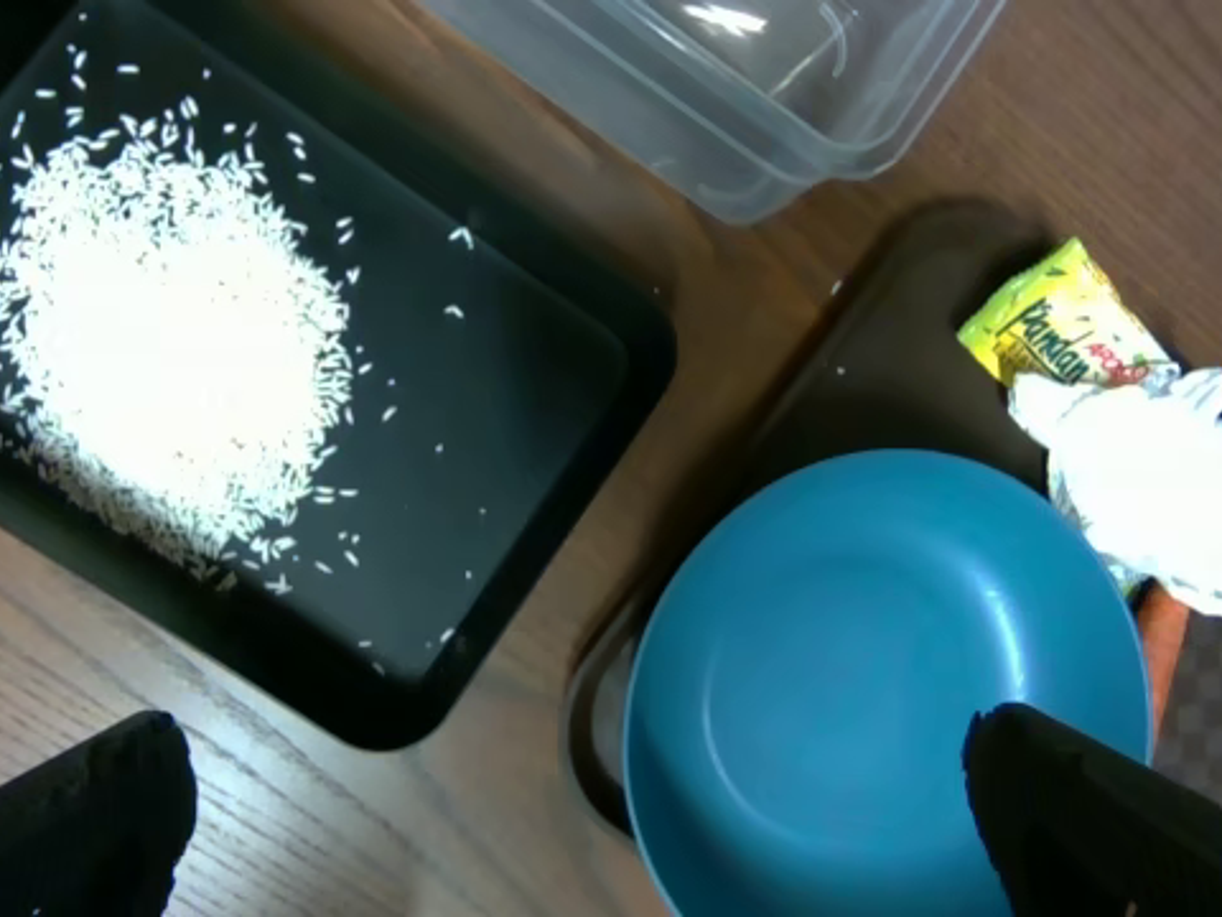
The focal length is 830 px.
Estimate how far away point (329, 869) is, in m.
0.313
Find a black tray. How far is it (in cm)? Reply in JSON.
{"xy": [525, 383], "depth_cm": 32.5}
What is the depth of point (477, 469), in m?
0.321
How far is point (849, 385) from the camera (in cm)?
34.3
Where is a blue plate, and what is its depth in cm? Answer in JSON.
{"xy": [892, 599], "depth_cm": 34.1}
